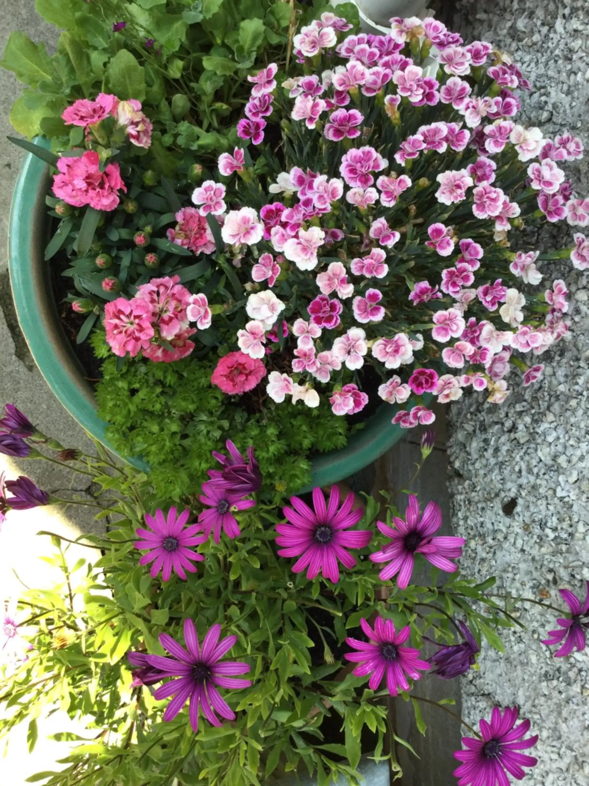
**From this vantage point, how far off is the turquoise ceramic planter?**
about 572 mm

